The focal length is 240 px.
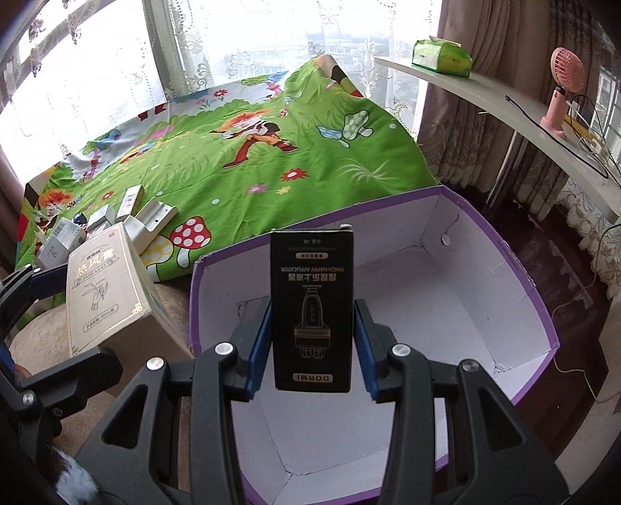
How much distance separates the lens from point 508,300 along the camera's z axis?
0.648 ft

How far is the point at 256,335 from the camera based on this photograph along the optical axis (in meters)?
0.087

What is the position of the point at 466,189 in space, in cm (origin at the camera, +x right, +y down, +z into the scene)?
(80.1, -27.4, 105.3)

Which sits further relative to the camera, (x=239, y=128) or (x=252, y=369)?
(x=239, y=128)

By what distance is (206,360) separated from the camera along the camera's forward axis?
0.226 ft

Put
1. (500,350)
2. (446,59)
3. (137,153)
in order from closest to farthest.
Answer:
(500,350) < (446,59) < (137,153)

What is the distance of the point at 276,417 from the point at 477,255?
29.9 centimetres

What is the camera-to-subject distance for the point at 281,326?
4.17 inches

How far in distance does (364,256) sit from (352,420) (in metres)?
0.205

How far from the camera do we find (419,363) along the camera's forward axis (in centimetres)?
6.8

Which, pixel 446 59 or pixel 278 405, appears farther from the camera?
pixel 446 59

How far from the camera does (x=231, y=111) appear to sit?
52.1cm

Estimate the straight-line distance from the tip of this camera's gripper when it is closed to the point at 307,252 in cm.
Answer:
3.9

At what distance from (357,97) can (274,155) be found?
0.548 feet

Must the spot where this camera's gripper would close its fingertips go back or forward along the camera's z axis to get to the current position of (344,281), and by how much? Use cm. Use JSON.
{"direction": "back", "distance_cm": 2.4}

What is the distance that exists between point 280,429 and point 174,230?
10.36 inches

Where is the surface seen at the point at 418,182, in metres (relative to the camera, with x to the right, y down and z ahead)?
(0.133, -0.075, 0.279)

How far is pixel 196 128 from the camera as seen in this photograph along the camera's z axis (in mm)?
486

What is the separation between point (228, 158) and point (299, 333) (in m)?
0.325

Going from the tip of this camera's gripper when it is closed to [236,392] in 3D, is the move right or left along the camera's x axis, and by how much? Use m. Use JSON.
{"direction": "left", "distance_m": 0.027}

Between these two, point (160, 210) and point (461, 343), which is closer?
point (461, 343)

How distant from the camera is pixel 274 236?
4.28 inches

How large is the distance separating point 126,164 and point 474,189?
1451 mm

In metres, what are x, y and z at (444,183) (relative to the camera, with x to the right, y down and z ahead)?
(0.652, -0.288, 1.048)

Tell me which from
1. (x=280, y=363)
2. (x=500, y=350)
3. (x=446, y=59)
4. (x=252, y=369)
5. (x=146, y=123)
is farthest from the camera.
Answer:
(x=146, y=123)

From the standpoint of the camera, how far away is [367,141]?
0.324 metres

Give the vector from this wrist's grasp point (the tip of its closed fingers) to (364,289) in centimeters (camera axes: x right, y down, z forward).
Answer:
(6.4, 2.6, 17.3)
